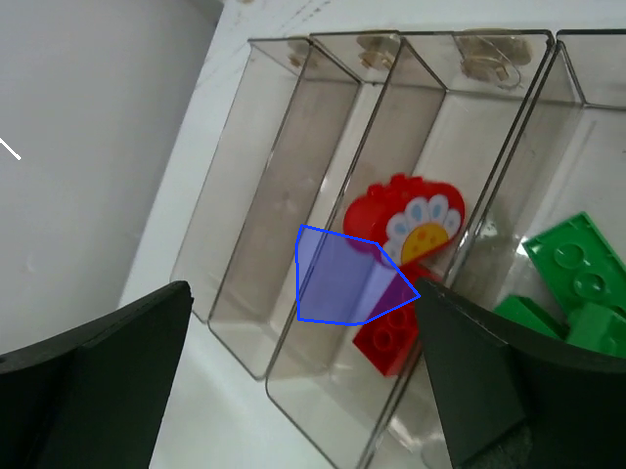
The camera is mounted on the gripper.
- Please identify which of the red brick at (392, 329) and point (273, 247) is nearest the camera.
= red brick at (392, 329)
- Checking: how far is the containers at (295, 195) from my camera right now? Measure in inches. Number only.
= 12.3
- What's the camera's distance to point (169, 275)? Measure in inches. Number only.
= 18.7
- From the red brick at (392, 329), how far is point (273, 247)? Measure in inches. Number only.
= 5.0
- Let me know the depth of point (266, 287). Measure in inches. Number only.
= 12.8
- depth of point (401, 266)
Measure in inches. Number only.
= 8.4
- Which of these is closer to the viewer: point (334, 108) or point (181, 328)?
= point (181, 328)
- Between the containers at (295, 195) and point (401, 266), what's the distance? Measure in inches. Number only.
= 5.0
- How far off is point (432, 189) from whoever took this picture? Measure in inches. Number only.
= 8.0
